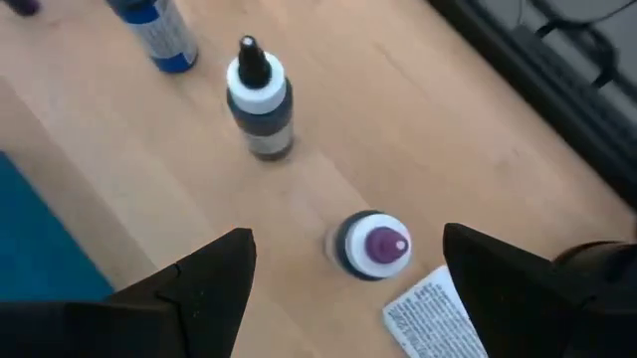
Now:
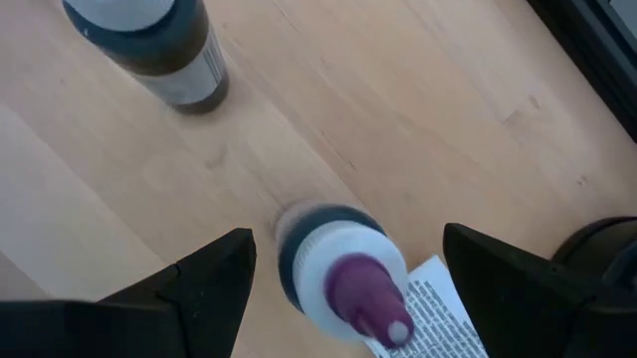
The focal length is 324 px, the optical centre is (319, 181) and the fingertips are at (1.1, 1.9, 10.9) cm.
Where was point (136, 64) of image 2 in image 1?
[253, 130]
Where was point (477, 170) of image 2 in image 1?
[475, 202]
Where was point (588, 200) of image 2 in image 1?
[570, 226]
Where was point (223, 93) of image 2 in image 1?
[290, 147]
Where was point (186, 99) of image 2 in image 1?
[272, 150]
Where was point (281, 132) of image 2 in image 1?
[328, 173]
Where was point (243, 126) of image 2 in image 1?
[302, 169]
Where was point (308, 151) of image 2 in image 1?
[346, 187]
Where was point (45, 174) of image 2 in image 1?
[172, 201]
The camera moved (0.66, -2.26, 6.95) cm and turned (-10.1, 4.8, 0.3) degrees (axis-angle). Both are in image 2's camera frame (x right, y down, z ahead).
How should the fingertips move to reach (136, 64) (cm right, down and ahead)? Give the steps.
In image 1: (253, 130)
Lens distortion: small
With the camera's turn undone = (253, 130) rotated by (10.1, -4.8, -0.3) degrees = (220, 68)
Shift in x = 220 - 136 = 84 px
Pixels from centre = 220 - 319 = -99 px
Depth = (focal length × move right - pixels from centre × move ahead) / shift = (324 × 0.66 - (-99) × 6.95) / 84 = (213.84 - (-688.05)) / 84 = 901.89 / 84 = 10.7 cm
Right of the camera = (x - centre x) × depth / focal length = (136 - 319) × 10.7 / 324 = -6.0 cm
Down from the camera = (y - centre y) × depth / focal length = (64 - 181) × 10.7 / 324 = -3.9 cm
Offset = (right, down, depth) - fingertips = (-6.0, -3.9, 10.7) - (1.1, 1.9, 10.9) = (-7.1, -5.8, -0.2) cm
Between the fingers? no
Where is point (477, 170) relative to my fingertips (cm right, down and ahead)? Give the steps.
In image 1: (475, 202)
Lens distortion: small
With the camera's turn undone = (475, 202) rotated by (10.1, -4.8, -0.3) degrees = (443, 144)
Shift in x = 443 - 477 = -34 px
Pixels from centre = 443 - 319 = 124 px
Depth = (focal length × move right - pixels from centre × move ahead) / shift = (324 × 0.66 - 124 × 6.95) / (-34) = (213.84 - 861.8) / (-34) = -647.96 / (-34) = 19.1 cm
Right of the camera = (x - centre x) × depth / focal length = (477 - 319) × 19.1 / 324 = 9.3 cm
Down from the camera = (y - centre y) × depth / focal length = (170 - 181) × 19.1 / 324 = -0.6 cm
Offset = (right, down, depth) - fingertips = (9.3, -0.6, 19.1) - (1.1, 1.9, 10.9) = (8.2, -2.5, 8.2) cm
Between the fingers? no
